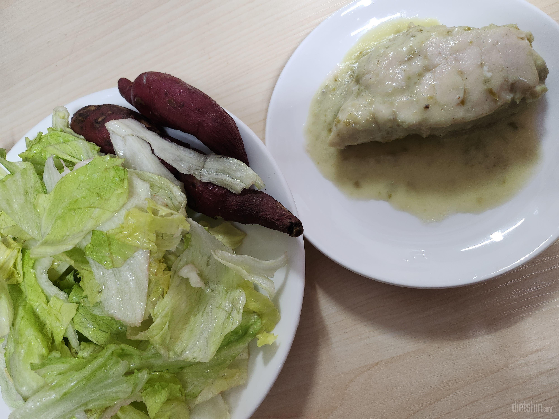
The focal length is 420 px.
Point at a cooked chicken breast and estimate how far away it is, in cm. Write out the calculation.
Location: (439, 83)
Opposite edges: (339, 113), (540, 56)
Apparent size = √((540 − 339)² + (113 − 56)²) = 209 px
Physical size ≈ 14.0 cm
Distance = focal length × physical size ÷ apparent size = 420 × 14.0 ÷ 209 = 28.1 cm
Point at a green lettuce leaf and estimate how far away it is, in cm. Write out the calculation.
Location: (198, 307)
Opposite edges: (182, 359), (216, 238)
Apparent size = √((216 − 182)² + (359 − 238)²) = 126 px
Physical size ≈ 7.3 cm
Distance = focal length × physical size ÷ apparent size = 420 × 7.3 ÷ 126 = 24.3 cm
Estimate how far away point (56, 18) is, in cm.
37.2
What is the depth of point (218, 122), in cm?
26.1
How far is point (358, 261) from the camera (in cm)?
28.9
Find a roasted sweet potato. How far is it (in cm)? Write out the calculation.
Location: (194, 188)
Opposite edges: (76, 113), (299, 235)
Apparent size = √((299 − 76)² + (235 − 113)²) = 254 px
Physical size ≈ 15.9 cm
Distance = focal length × physical size ÷ apparent size = 420 × 15.9 ÷ 254 = 26.3 cm
